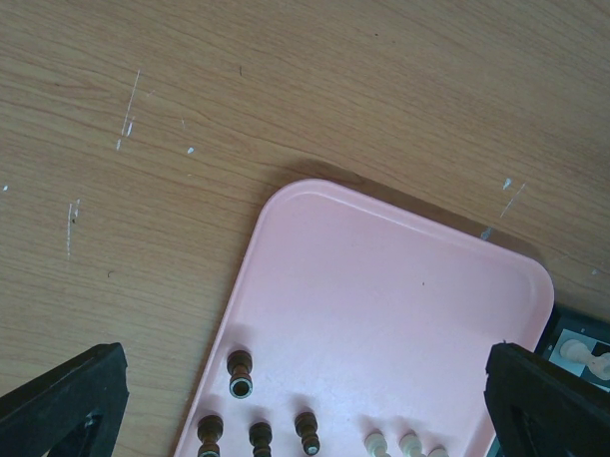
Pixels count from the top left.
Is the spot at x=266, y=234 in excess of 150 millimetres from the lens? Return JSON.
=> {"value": true}
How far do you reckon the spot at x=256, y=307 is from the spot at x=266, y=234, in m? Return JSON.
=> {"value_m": 0.048}
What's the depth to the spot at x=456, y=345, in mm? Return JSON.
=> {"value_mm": 283}
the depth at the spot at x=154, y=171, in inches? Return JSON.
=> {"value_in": 9.0}
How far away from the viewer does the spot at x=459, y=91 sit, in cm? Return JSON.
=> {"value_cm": 25.3}
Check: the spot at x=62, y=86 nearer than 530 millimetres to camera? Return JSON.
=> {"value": true}
